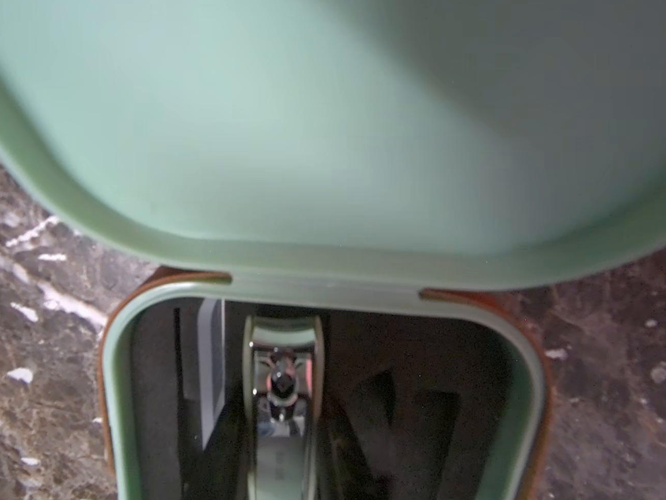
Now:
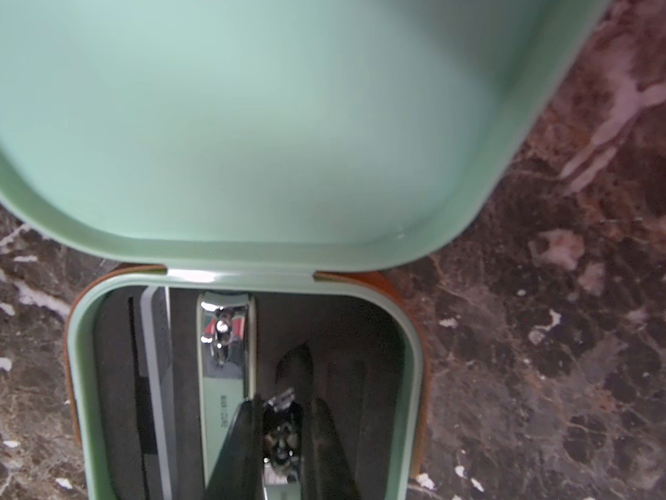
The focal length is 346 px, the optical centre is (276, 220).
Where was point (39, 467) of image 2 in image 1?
[61, 487]
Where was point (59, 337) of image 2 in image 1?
[90, 348]
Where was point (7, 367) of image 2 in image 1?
[28, 378]
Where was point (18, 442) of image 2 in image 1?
[38, 460]
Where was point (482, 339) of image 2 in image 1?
[594, 374]
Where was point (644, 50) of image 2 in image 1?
out of view
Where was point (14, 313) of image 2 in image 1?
[37, 318]
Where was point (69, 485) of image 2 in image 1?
out of view
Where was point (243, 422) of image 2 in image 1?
on the gripper
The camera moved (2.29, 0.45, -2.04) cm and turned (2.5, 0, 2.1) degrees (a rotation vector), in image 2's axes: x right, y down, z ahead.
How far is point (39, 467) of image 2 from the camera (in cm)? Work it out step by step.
Same point in image 1: (61, 487)
Lens distortion: small, but non-square pixels can throw off triangulation
Depth by eye ≈ 14.3 cm
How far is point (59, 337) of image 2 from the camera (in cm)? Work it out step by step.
Same point in image 1: (90, 348)
Lens distortion: small, but non-square pixels can throw off triangulation
Depth by eye ≈ 12.8 cm
